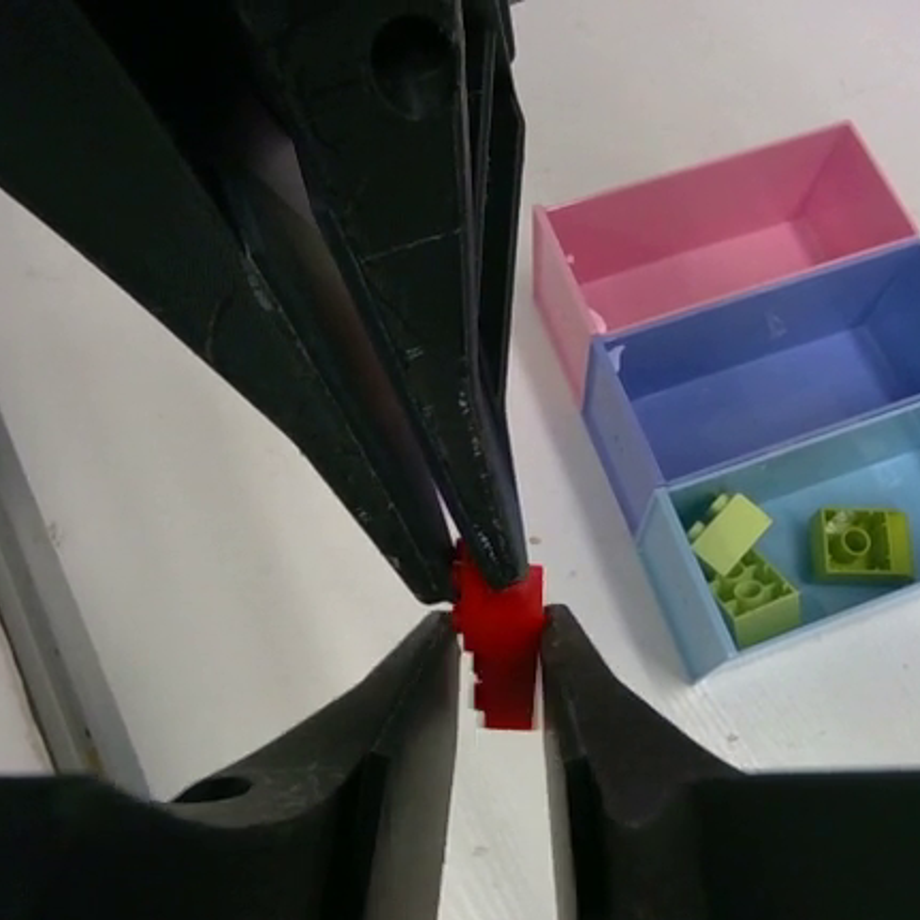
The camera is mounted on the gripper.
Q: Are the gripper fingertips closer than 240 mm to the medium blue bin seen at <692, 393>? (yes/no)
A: No.
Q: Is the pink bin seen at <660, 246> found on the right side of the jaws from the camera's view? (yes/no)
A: Yes.
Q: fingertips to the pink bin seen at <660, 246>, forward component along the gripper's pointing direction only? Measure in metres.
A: 0.318 m.
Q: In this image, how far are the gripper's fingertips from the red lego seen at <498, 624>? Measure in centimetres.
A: Around 1.0 cm to the red lego seen at <498, 624>.
